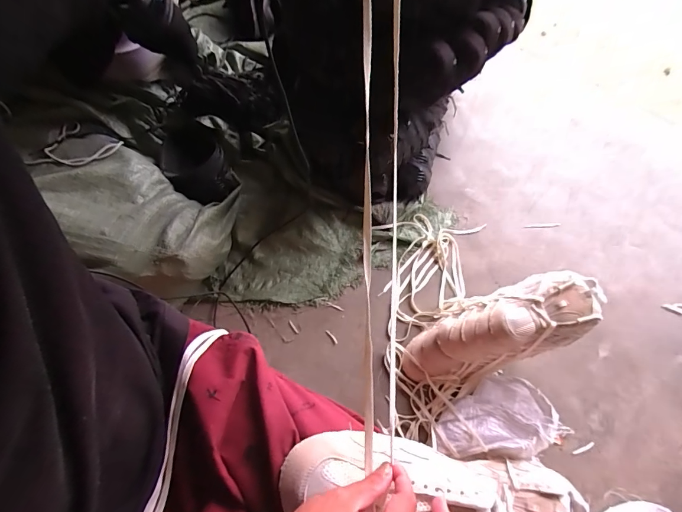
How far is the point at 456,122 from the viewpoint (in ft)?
3.855

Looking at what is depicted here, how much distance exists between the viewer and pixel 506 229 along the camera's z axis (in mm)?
1050

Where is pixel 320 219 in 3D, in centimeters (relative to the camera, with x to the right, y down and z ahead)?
(-5.5, -9.6, 99.3)

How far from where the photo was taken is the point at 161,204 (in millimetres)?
838

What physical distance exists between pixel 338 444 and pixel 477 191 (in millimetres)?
892

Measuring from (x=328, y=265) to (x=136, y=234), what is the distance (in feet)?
1.443

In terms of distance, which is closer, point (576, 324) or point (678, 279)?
point (576, 324)

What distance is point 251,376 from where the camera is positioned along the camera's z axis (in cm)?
42.4

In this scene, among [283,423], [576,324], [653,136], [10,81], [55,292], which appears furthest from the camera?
[653,136]

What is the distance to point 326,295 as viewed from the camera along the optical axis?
94.2 centimetres

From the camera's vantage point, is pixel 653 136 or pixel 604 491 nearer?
pixel 604 491

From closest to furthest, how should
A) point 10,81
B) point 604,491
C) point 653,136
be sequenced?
point 10,81, point 604,491, point 653,136

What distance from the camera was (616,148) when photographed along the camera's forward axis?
1.175m

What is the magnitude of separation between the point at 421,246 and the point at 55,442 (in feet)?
2.823

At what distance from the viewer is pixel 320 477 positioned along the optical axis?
0.354 metres

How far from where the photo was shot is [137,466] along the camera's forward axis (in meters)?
0.363

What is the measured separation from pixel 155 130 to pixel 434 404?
965 mm

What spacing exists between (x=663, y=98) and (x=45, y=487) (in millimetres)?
1758

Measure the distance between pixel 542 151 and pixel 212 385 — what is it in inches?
45.75

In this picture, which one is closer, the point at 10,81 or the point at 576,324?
the point at 10,81

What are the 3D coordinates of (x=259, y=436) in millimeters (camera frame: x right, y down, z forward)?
(-87, 192, 402)

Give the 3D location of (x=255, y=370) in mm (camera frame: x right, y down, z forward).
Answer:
(-97, 130, 426)

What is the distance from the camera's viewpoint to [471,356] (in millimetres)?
804
